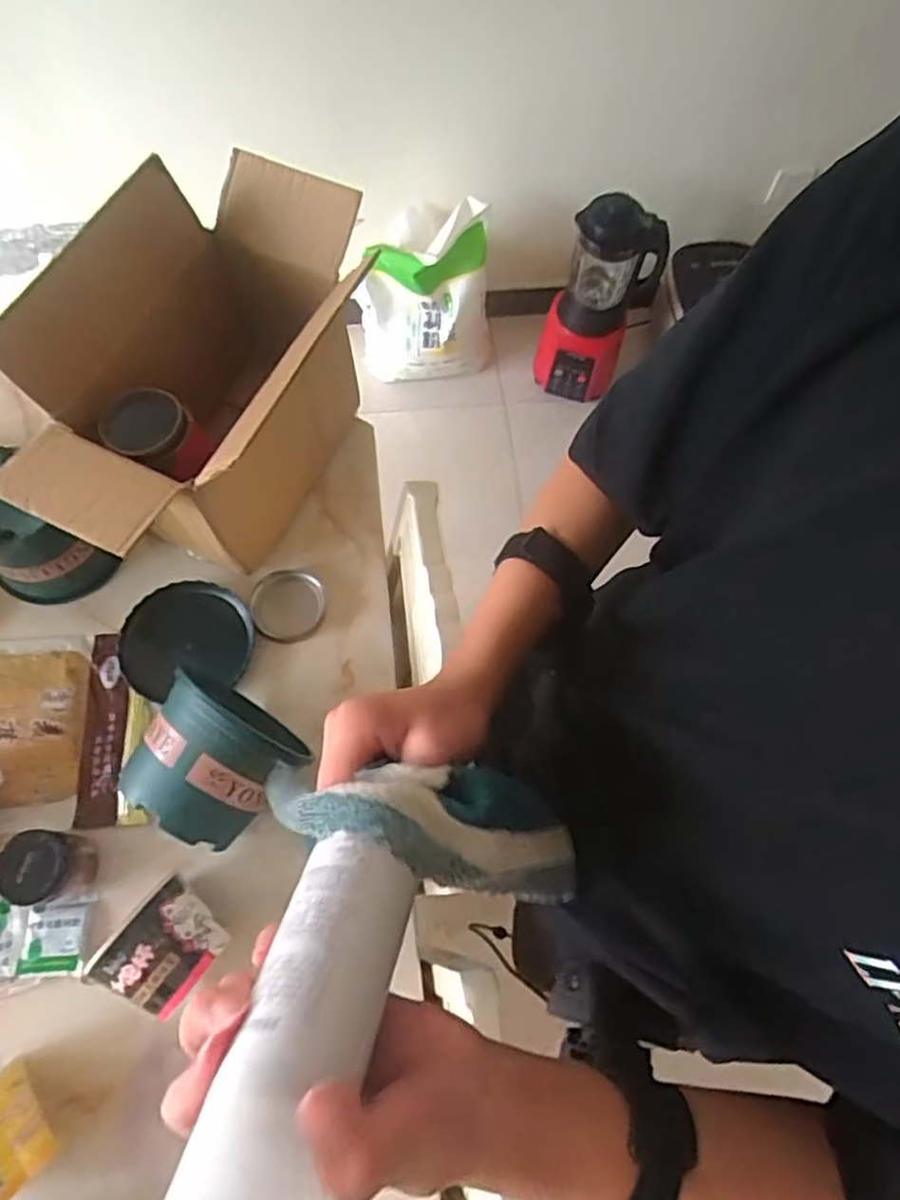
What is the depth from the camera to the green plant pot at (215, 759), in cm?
61.4
